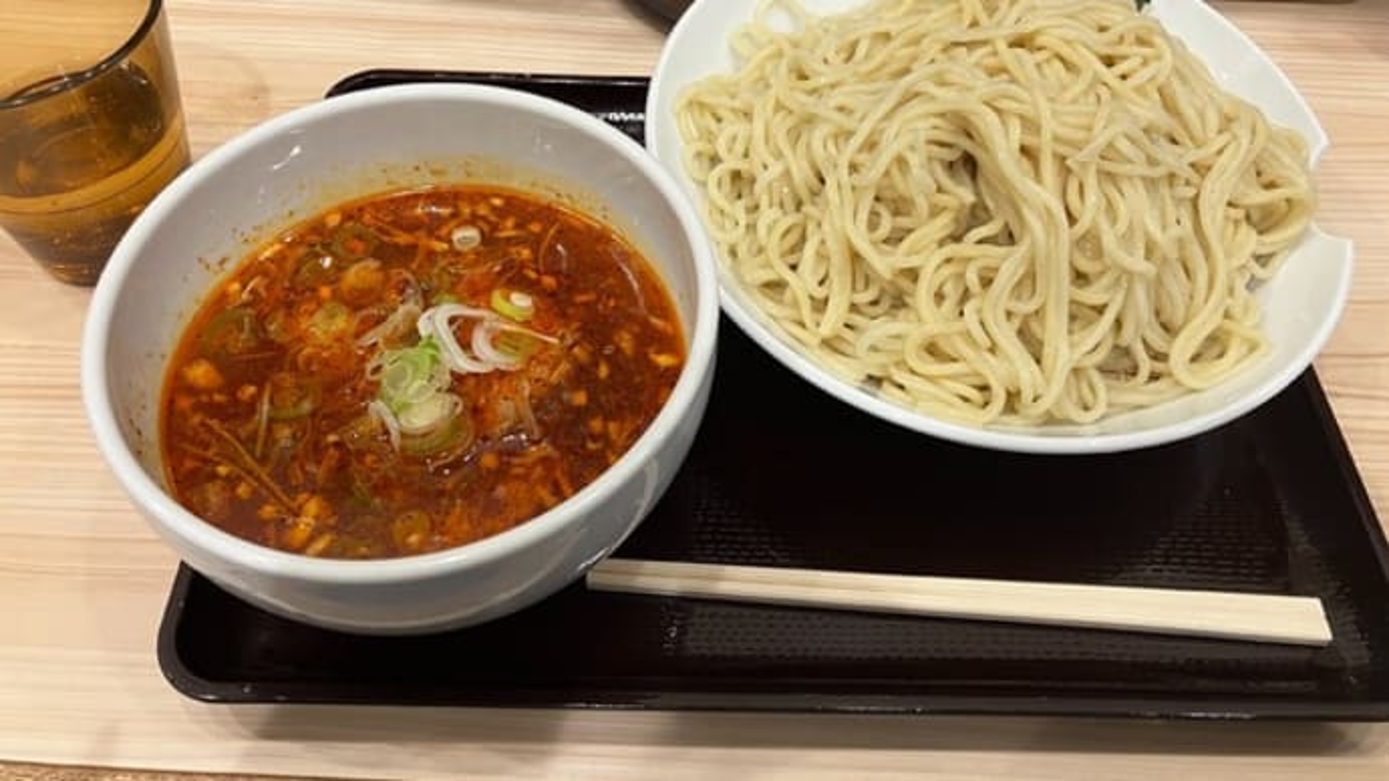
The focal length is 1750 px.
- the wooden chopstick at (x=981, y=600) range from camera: 19 inches
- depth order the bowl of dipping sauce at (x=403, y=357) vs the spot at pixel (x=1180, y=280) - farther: The spot at pixel (x=1180, y=280)
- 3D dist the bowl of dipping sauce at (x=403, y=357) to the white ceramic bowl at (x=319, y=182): 3 inches
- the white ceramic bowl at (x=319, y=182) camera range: 20 inches
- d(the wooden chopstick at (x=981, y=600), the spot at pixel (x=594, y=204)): 6 inches
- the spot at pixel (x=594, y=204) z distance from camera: 20 inches
